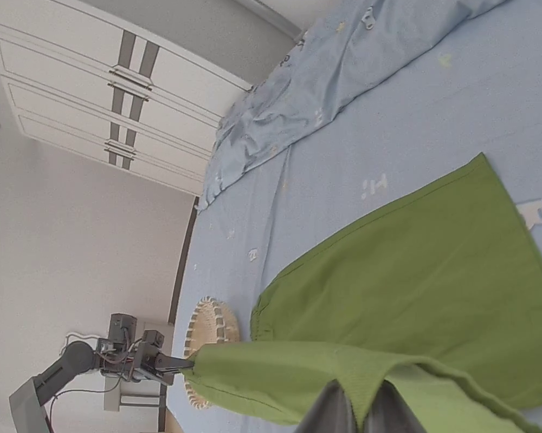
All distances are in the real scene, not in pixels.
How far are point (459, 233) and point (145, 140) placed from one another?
210.0 centimetres

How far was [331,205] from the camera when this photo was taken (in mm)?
490

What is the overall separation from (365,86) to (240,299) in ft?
1.865

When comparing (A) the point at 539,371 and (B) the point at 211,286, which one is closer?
(A) the point at 539,371

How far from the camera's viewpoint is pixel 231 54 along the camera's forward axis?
1291 millimetres

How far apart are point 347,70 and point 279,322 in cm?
50.5

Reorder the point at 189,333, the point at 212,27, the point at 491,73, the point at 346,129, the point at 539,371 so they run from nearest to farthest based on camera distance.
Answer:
the point at 539,371
the point at 491,73
the point at 346,129
the point at 189,333
the point at 212,27

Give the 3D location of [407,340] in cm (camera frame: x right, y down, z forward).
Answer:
(14.0, 13.3, 25.7)

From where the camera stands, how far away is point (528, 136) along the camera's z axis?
210 mm

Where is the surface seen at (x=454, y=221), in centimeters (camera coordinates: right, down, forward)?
(19.7, 0.3, 26.2)

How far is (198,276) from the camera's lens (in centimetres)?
113.7

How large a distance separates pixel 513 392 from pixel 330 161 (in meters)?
0.476

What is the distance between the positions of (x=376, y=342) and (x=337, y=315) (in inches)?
3.16

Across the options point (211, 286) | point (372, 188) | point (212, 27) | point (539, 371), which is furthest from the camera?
point (212, 27)

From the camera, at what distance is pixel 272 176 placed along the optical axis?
77.3 cm

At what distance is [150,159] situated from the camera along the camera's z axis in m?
2.223

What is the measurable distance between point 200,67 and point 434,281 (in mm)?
1369

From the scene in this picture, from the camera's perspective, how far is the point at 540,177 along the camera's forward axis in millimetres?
190

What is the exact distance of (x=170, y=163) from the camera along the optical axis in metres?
2.232

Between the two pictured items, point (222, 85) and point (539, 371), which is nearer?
point (539, 371)

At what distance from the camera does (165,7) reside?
116.5cm

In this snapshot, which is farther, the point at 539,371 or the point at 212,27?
the point at 212,27

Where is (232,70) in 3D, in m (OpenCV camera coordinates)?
(-0.203, -0.675, 1.276)
